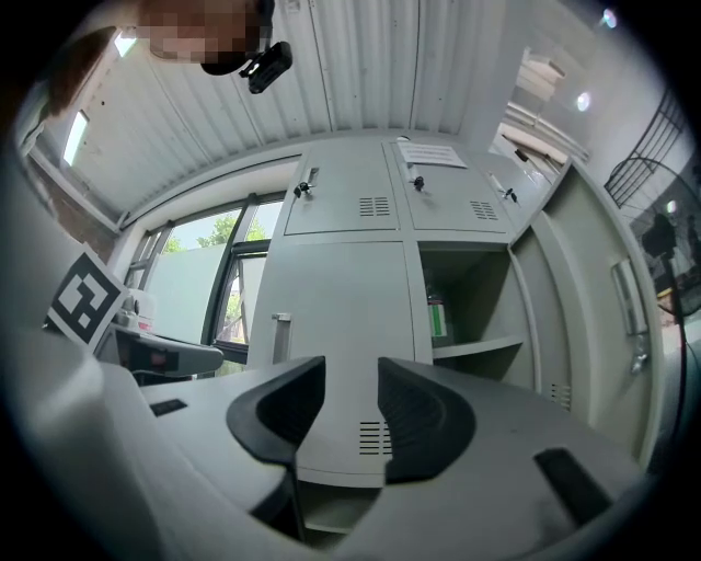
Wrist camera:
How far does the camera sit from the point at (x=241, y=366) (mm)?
975 mm
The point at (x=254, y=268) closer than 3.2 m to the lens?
yes
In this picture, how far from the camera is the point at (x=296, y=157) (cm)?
129.6 cm
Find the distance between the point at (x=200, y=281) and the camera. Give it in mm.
1263 mm
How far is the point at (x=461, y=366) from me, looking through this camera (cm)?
51.8 cm
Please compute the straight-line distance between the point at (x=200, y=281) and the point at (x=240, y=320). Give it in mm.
583 mm
